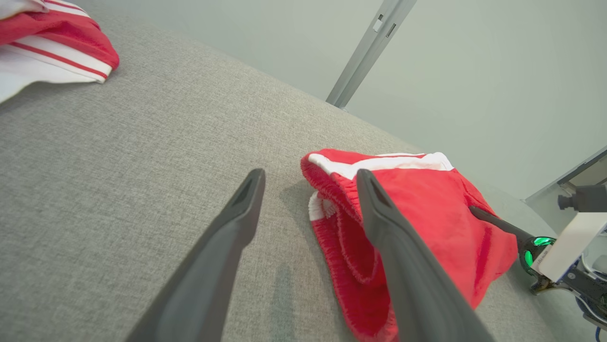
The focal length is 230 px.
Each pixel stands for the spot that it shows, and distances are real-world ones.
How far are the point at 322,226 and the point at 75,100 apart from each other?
0.201 m

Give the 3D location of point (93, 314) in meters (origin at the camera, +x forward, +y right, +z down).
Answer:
(0.092, -0.092, 0.067)

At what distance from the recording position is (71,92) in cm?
15.9

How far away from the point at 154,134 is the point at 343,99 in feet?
2.008

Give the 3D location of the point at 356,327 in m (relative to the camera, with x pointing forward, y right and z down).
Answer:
(0.130, 0.030, 0.098)

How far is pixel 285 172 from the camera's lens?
20.1 cm

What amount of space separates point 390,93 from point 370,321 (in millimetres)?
671

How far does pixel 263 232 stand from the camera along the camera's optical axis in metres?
0.154

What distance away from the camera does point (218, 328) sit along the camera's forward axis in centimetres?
6.1

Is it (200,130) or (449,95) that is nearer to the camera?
(200,130)

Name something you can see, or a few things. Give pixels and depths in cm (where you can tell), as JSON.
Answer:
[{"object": "elastic waistband", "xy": [332, 208]}, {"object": "shorts", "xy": [426, 208]}, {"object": "metal post", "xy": [369, 48], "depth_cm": 61.6}]

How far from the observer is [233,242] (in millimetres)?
71

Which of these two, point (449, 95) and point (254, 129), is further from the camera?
point (449, 95)

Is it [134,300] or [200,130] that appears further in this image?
[200,130]

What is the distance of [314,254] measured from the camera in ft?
0.522

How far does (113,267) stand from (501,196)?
23.50 inches

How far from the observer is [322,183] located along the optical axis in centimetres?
16.2

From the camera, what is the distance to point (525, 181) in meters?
0.913
